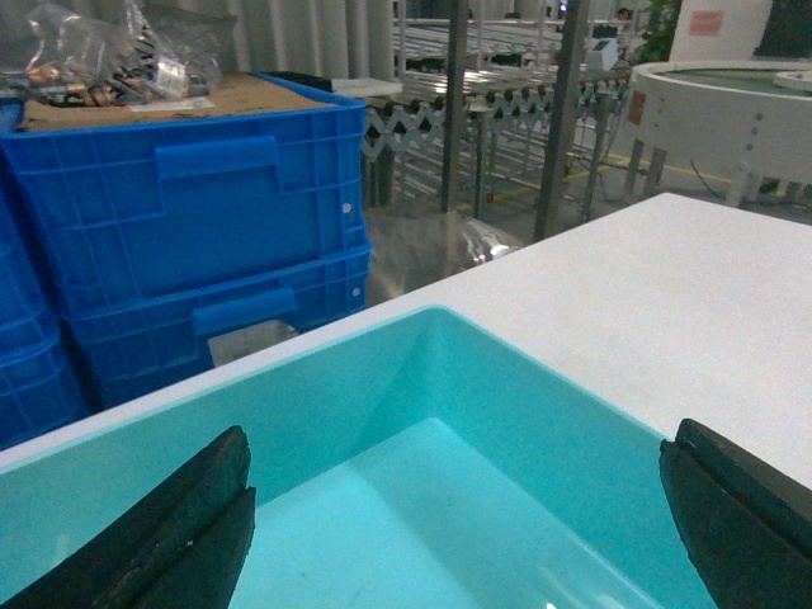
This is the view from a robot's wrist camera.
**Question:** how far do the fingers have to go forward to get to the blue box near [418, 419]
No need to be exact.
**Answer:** Approx. 9 inches.

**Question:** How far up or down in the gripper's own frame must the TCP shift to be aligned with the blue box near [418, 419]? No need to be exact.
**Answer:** Down by 8 inches.

